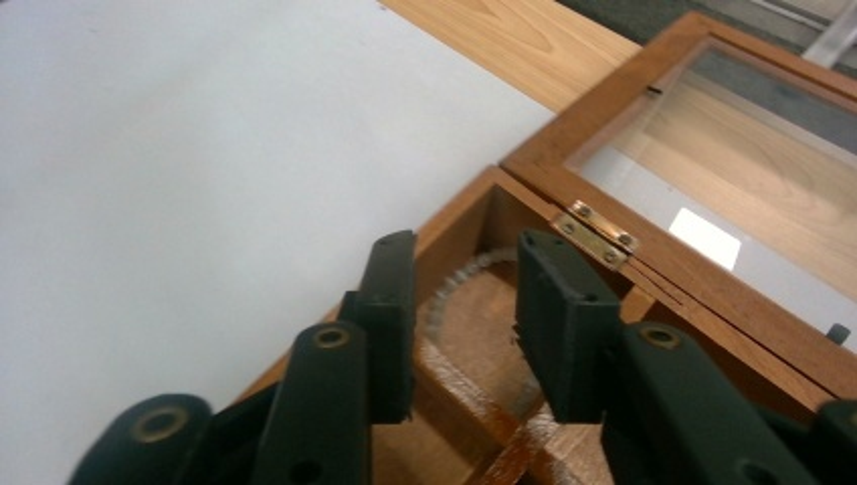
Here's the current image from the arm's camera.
**Question:** depth of the wooden compartment box near x=742, y=328
**Answer:** approximately 0.128m

**Question:** Estimate the actual length of the brass hinge near x=581, y=225.
**Answer:** approximately 0.025m

